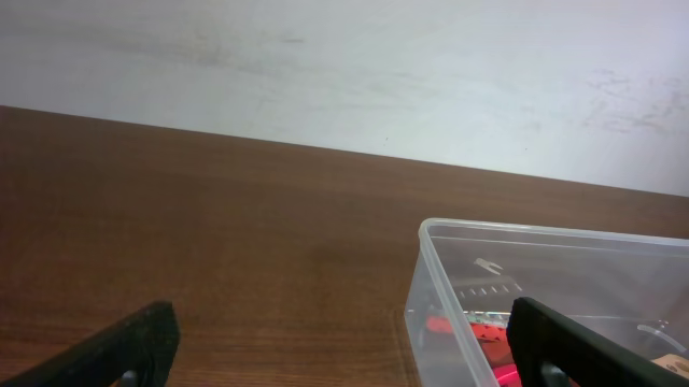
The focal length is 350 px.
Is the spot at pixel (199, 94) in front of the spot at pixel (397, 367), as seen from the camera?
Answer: Nope.
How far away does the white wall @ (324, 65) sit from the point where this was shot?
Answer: 557 mm.
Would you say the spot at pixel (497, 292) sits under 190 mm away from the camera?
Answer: Nope.
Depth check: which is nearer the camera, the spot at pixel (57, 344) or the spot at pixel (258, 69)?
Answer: The spot at pixel (57, 344).
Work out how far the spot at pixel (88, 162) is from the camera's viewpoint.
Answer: 456 mm.
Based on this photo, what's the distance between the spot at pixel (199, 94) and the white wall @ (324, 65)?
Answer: 209 mm.
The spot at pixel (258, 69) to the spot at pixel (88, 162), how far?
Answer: 273 mm.
